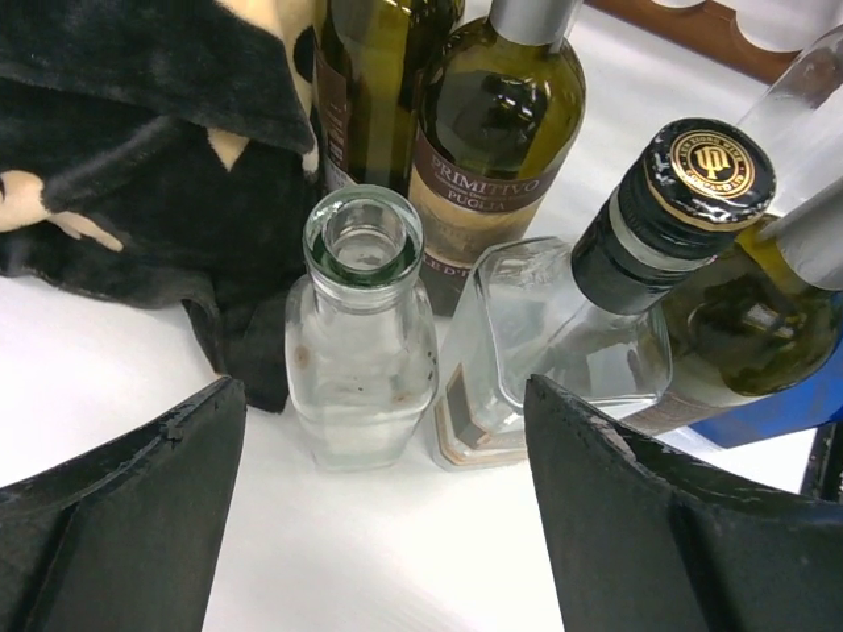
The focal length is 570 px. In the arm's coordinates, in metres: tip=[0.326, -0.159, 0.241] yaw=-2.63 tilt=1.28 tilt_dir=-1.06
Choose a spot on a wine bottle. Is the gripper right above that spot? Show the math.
Wine bottle: at (378, 36)
Where the gripper would land: (385, 486)
Error right in the picture ≈ -0.001 m
Error up in the picture ≈ 0.178 m
Picture right, in the arm's axes = (cos(yaw), sin(yaw)) = (cos(-2.63), sin(-2.63)) = (-0.872, -0.490)
Picture up, in the arm's axes = (-sin(yaw), cos(yaw)) = (0.490, -0.872)
Move = error right × picture right + error up × picture up = -0.001 × (-0.872, -0.490) + 0.178 × (0.490, -0.872) = (0.088, -0.155) m
New position = tip + move = (0.326, -0.159) + (0.088, -0.155) = (0.414, -0.314) m
Distance to move = √(0.088² + (-0.155)²) = 0.178 m
Lined up (within 0.02 m)? 0.178 ≥ 0.02, so no
